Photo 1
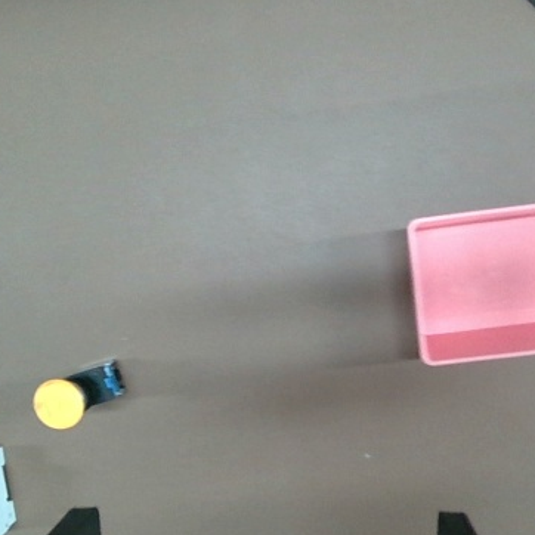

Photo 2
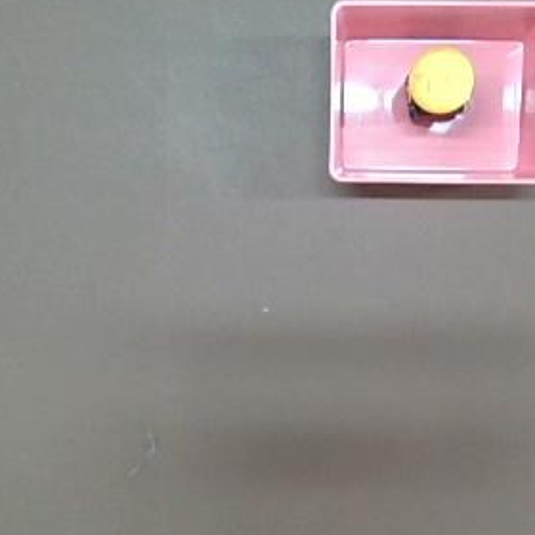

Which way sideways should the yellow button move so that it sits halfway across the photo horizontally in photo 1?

right

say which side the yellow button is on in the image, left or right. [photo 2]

right

